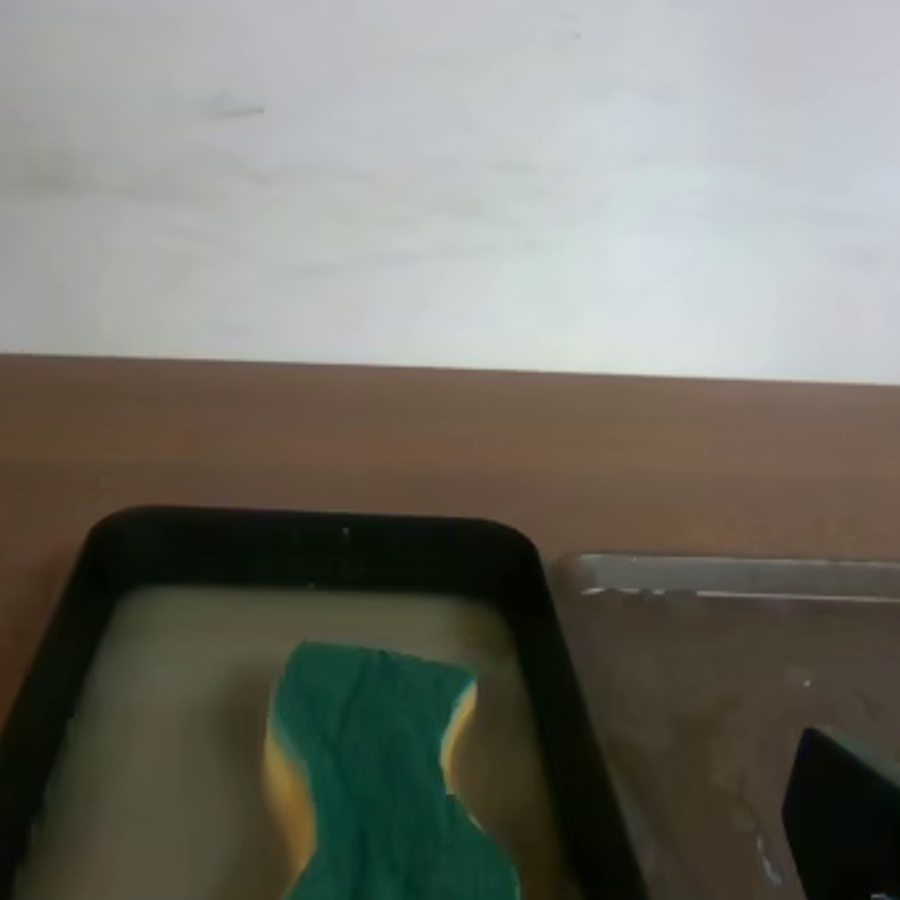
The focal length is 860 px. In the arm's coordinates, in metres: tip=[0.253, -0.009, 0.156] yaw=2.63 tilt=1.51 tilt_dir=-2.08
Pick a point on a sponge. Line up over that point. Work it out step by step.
Sponge: pixel (402, 885)
Going straight down, the gripper lands: below the image
Gap right in the image ~ 0.018 m
Gap up in the image ~ 0.081 m
Image right, in the arm's axes = (cos(yaw), sin(yaw)) = (cos(2.63), sin(2.63)) = (-0.872, 0.490)
Image up, in the arm's axes = (-sin(yaw), cos(yaw)) = (-0.490, -0.872)
Move = gap right * image right + gap up * image up = 0.018 * (-0.872, 0.490) + 0.081 * (-0.490, -0.872) = (-0.055, -0.062) m
Target = tip + move = (0.253, -0.009) + (-0.055, -0.062) = (0.198, -0.071) m
Length of the move = sqrt((-0.055)**2 + (-0.062)**2) = 0.083 m
Lined up already (within 0.02 m)? 0.083 >= 0.02, so no
